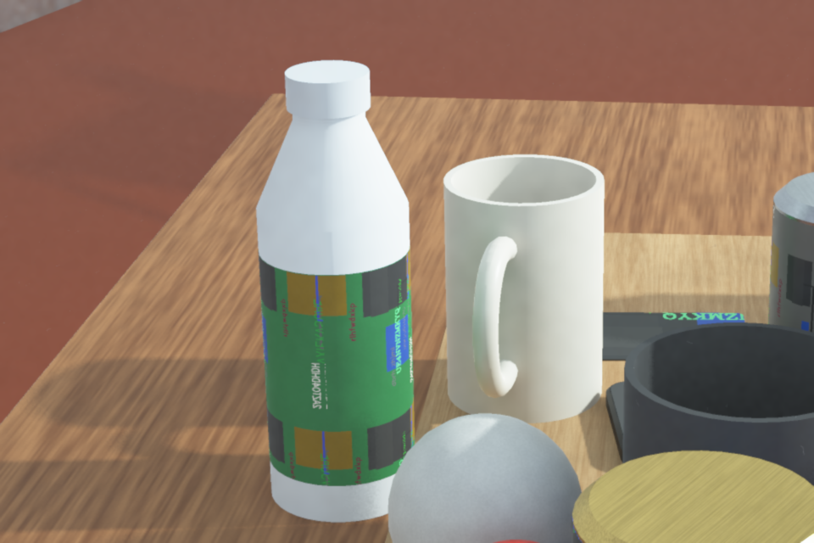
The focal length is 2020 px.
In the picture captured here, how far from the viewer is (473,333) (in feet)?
2.556

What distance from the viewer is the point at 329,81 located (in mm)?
706

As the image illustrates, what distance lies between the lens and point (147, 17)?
425.0 centimetres

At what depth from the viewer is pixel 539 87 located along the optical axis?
12.076 feet

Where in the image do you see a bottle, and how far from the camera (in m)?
(335, 304), 0.720 m

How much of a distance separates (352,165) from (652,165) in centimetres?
45.2

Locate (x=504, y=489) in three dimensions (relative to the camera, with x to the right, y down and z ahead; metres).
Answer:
(0.032, 0.071, 0.655)

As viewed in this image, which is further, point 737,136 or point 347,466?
point 737,136

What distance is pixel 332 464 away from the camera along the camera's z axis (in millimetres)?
743

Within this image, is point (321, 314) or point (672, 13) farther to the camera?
point (672, 13)

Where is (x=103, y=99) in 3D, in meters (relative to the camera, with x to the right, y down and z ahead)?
(-0.552, -0.313, 3.678)

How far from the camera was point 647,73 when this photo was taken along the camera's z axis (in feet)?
12.313

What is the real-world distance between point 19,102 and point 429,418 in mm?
2954

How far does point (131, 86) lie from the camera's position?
147.96 inches

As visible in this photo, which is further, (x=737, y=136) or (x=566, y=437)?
(x=737, y=136)

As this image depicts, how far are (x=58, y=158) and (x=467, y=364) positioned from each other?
8.563 feet

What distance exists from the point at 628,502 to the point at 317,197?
24.2cm

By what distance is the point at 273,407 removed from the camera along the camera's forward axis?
2.463 feet
